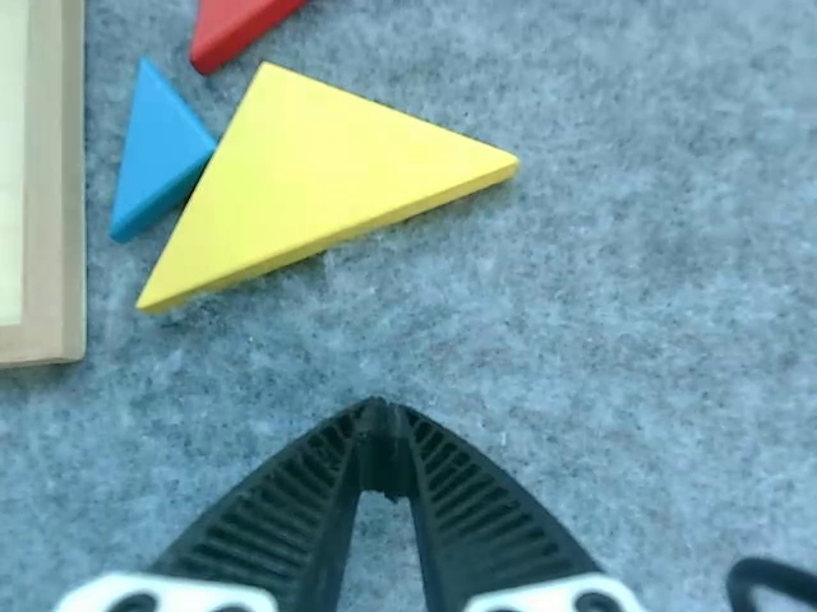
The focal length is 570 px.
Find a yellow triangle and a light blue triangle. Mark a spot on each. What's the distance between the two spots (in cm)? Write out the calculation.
Yellow triangle: at (315, 166), depth ≈ 13.3 cm
Light blue triangle: at (169, 145), depth ≈ 13.8 cm
Difference in the image plane ≈ 3.6 cm
Depth difference = 13.8 - 13.3 = 0.5 cm
Distance = √(difference in the image plane² + depth difference²) = √(3.6² + 0.5²) = 3.6 cm
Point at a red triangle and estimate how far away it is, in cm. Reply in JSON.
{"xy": [231, 24], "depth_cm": 14.3}
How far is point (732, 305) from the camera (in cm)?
13.2
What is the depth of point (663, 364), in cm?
13.1
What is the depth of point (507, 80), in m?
0.143
